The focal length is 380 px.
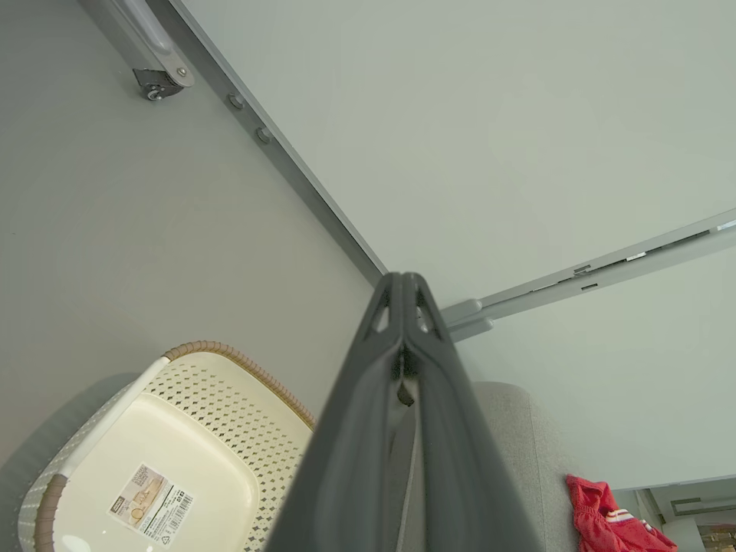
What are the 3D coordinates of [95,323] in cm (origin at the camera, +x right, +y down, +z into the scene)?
(-33.5, 5.8, 47.5)

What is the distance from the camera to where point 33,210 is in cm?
45.9

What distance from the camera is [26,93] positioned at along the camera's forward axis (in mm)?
490

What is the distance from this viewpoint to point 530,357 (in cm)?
99.8

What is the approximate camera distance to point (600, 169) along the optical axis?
668mm

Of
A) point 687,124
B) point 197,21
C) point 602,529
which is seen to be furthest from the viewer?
point 197,21

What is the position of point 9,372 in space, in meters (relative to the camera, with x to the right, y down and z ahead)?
(-0.372, 0.101, 0.396)

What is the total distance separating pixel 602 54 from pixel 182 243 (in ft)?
2.41

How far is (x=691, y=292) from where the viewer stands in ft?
2.54

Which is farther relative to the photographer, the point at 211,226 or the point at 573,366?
the point at 573,366

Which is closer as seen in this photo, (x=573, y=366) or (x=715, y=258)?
(x=715, y=258)

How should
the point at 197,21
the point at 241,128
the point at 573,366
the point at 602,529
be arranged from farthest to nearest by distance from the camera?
1. the point at 573,366
2. the point at 241,128
3. the point at 197,21
4. the point at 602,529

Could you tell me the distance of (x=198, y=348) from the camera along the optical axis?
0.39 m

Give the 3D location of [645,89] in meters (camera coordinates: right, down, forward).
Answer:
(0.460, -0.310, 0.572)

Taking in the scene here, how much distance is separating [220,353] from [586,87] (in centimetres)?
68.5

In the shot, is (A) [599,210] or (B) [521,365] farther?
(B) [521,365]

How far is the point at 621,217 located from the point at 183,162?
83.2cm

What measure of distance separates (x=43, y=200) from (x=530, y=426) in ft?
2.58

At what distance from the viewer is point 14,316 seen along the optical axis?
1.360 feet

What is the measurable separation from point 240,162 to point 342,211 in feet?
0.77

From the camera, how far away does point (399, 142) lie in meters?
0.73

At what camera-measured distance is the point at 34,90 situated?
49.9 centimetres

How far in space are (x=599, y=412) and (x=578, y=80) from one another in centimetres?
94.1
